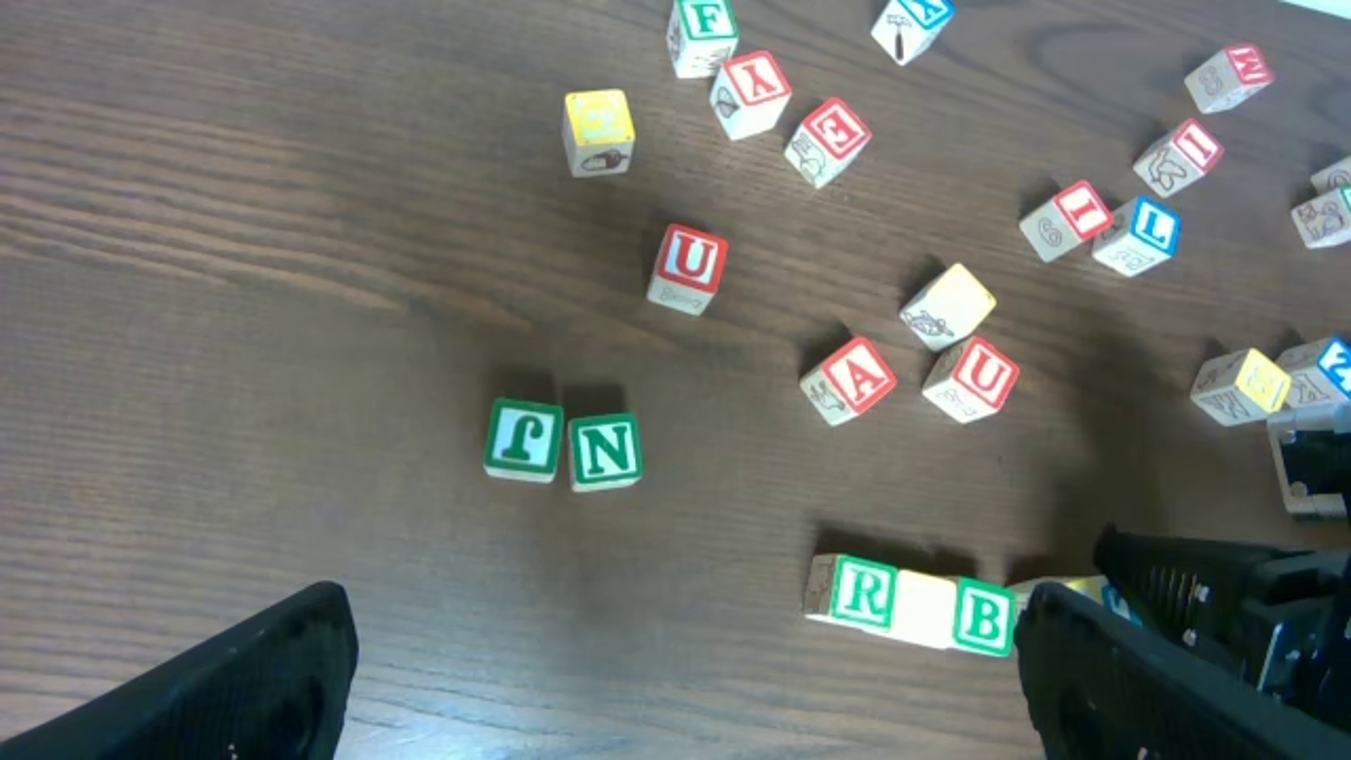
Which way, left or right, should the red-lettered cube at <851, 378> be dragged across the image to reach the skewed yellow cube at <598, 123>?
left

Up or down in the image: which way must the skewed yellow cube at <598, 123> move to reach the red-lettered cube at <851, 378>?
down

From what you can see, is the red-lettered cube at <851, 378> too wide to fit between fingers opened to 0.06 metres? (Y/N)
N

